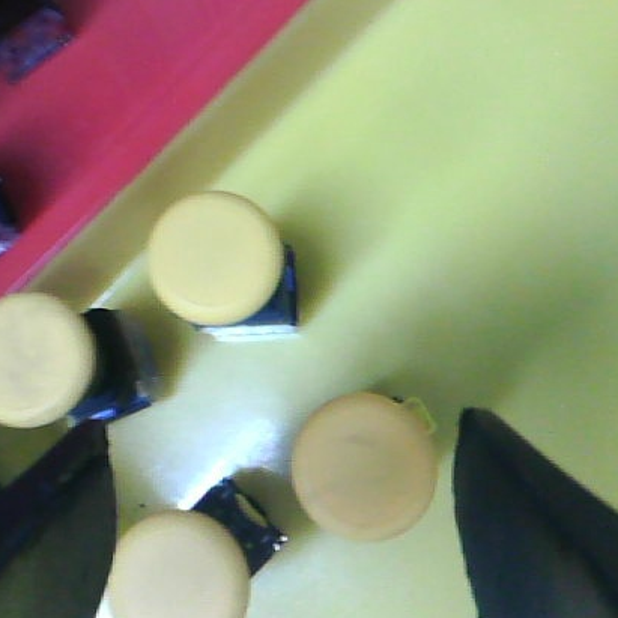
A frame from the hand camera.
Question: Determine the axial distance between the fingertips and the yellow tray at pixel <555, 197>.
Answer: 16.7 centimeters

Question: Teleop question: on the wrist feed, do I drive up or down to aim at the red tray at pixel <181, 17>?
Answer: up

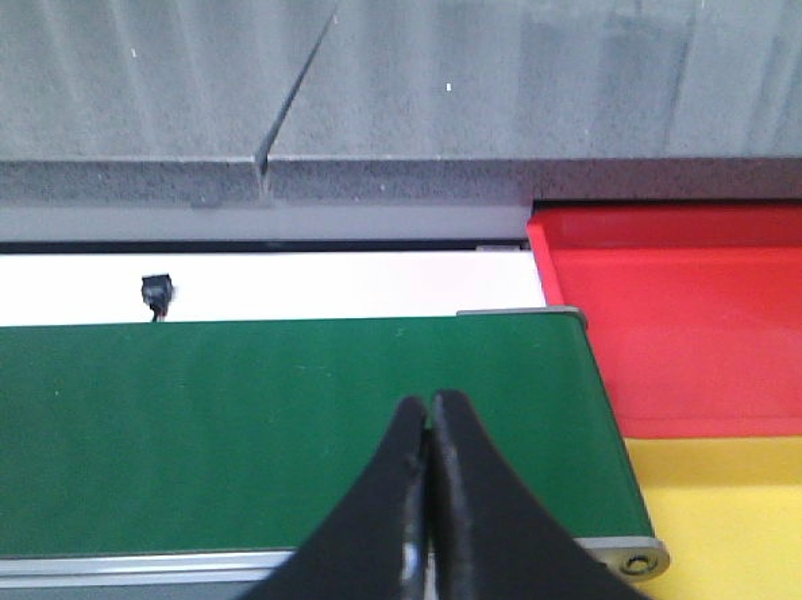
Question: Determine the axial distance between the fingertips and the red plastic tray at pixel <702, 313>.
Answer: 36.7 centimeters

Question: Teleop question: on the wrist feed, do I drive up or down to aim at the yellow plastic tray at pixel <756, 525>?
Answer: down

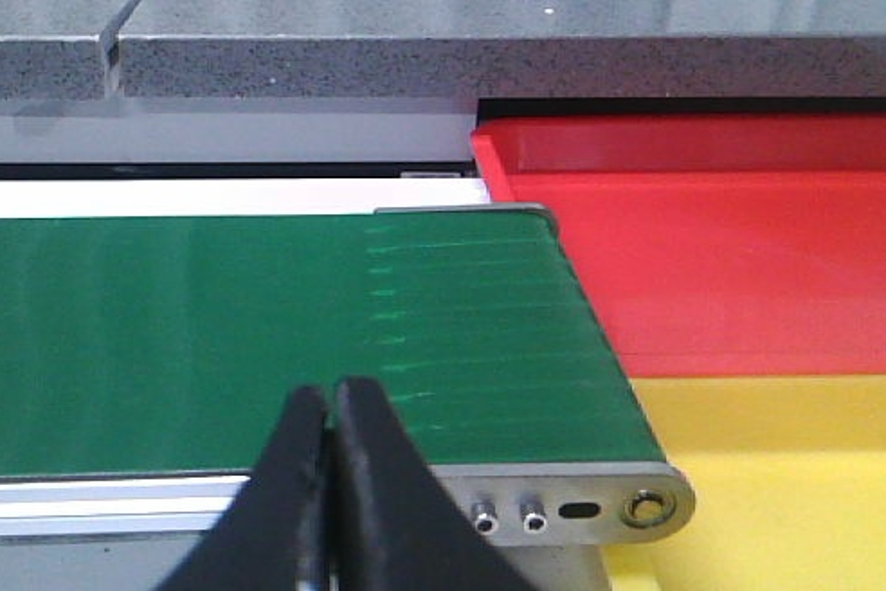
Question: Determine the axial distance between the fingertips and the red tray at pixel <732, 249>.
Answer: 34.9 centimeters

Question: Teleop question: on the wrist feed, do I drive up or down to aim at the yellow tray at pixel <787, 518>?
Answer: down

